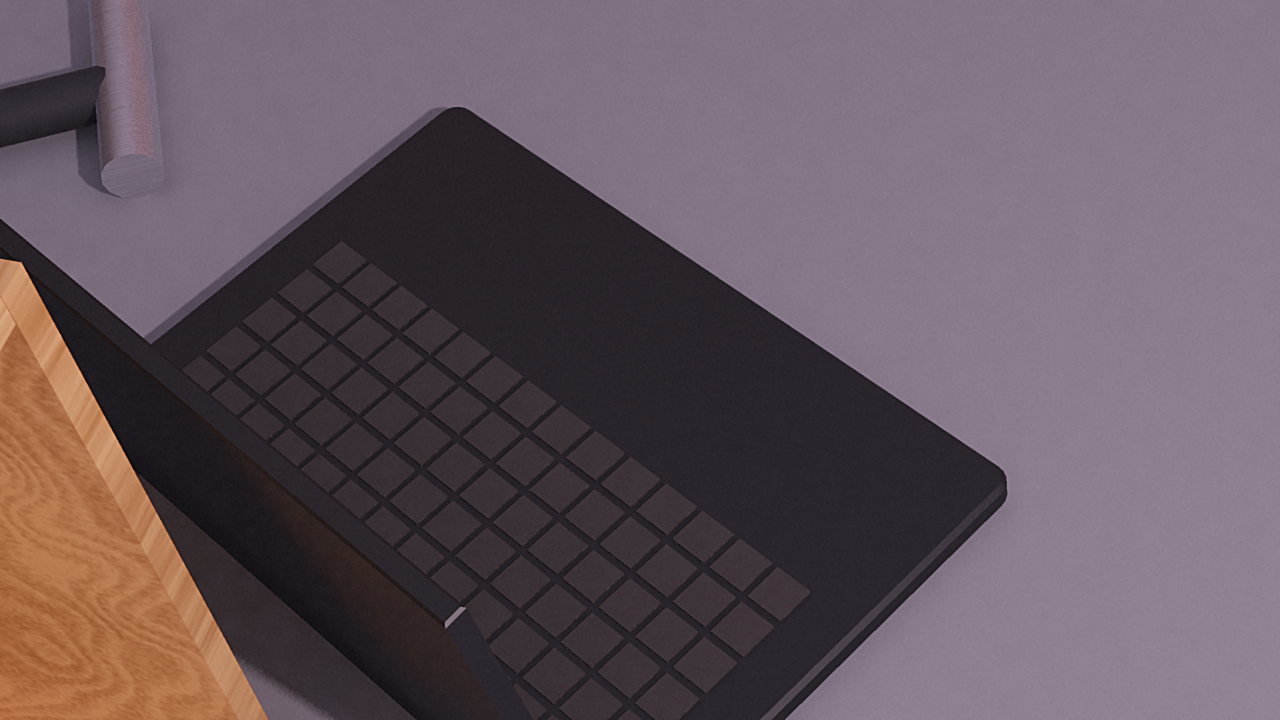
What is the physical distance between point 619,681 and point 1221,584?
215 millimetres

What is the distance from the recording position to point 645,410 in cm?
91.7

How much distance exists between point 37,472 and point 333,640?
189 millimetres

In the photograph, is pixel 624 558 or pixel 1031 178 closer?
pixel 624 558

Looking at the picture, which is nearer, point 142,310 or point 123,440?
point 123,440

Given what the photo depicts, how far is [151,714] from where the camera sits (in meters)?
0.824

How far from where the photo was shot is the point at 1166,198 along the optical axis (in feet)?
3.145

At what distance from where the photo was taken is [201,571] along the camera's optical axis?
3.004 ft

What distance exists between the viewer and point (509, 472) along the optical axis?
2.975 feet

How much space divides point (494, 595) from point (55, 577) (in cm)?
17.7

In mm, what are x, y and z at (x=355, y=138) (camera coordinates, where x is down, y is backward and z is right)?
(-96, -1044, -123)

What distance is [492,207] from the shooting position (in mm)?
992

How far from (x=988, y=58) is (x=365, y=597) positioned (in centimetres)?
42.6

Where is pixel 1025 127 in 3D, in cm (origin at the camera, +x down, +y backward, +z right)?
(-9.6, -99.2, 15.9)

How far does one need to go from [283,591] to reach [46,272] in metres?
0.174

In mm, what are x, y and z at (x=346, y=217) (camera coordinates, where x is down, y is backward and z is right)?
(-59, -1000, -122)

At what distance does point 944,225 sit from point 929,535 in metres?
0.157

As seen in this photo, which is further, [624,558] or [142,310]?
[142,310]

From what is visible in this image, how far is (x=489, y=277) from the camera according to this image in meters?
0.969

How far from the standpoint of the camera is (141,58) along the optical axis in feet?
3.490

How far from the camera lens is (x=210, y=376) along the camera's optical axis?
957 millimetres
